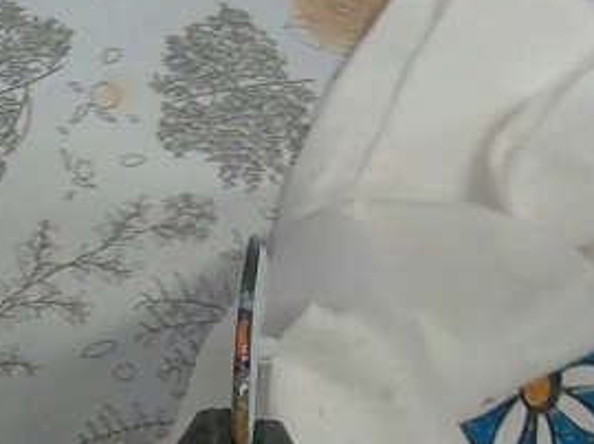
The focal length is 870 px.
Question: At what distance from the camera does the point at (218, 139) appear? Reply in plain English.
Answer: It's about 30.0 centimetres away.

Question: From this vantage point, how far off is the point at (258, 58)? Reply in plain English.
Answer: I'd estimate 31.0 centimetres.

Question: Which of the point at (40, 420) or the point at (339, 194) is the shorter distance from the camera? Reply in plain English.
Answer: The point at (40, 420) is the nearer one.

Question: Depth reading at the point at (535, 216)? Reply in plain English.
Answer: The camera is 32.5 centimetres from the point at (535, 216).

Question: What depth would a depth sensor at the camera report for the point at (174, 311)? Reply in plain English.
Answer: 28.5 centimetres.

